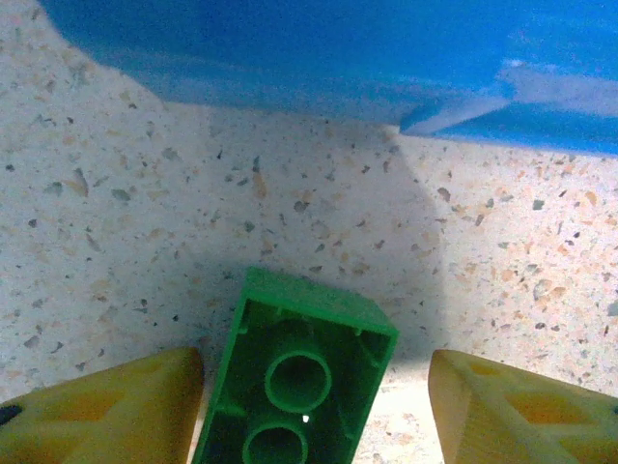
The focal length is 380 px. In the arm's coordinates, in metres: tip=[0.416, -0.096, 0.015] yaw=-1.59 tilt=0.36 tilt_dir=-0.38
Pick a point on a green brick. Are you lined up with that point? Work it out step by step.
Green brick: at (290, 388)
Where the gripper would land: (314, 369)
Error right in the picture ≈ -0.007 m
Error up in the picture ≈ 0.003 m
Picture right, in the arm's axes = (cos(yaw), sin(yaw)) = (cos(-1.59), sin(-1.59)) = (-0.019, -1.000)
Picture up, in the arm's axes = (-sin(yaw), cos(yaw)) = (1.000, -0.019)
Move = error right × picture right + error up × picture up = -0.007 × (-0.019, -1.000) + 0.003 × (1.000, -0.019) = (0.003, 0.007) m
Goal = tip + move = (0.416, -0.096) + (0.003, 0.007) = (0.419, -0.089) m
Length of the move = √(0.003² + 0.007²) = 0.008 m
Lined up (within 0.02 m)? 0.008 < 0.02, so yes
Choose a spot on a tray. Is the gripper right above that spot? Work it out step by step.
Tray: at (290, 58)
Where the gripper would land: (314, 369)
Error right in the picture ≈ -0.009 m
Error up in the picture ≈ 0.057 m
Picture right, in the arm's axes = (cos(yaw), sin(yaw)) = (cos(-1.59), sin(-1.59)) = (-0.019, -1.000)
Picture up, in the arm's axes = (-sin(yaw), cos(yaw)) = (1.000, -0.019)
Move = error right × picture right + error up × picture up = -0.009 × (-0.019, -1.000) + 0.057 × (1.000, -0.019) = (0.057, 0.008) m
Goal = tip + move = (0.416, -0.096) + (0.057, 0.008) = (0.473, -0.088) m
Length of the move = √(0.057² + 0.008²) = 0.058 m
Lined up (within 0.02 m)? 0.058 ≥ 0.02, so no
